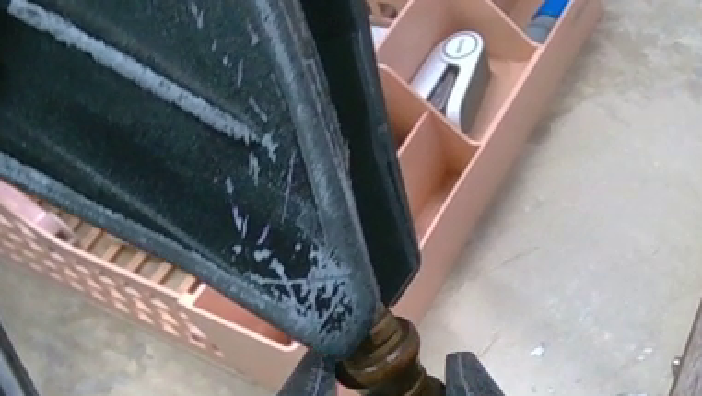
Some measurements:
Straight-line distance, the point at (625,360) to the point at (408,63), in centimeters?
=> 20.5 cm
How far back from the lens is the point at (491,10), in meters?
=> 0.470 m
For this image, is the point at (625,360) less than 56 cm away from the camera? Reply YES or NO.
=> YES
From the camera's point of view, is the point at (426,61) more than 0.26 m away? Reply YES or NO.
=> YES
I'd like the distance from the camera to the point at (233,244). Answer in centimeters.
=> 12.4 cm
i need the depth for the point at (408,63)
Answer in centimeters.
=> 46.8 cm
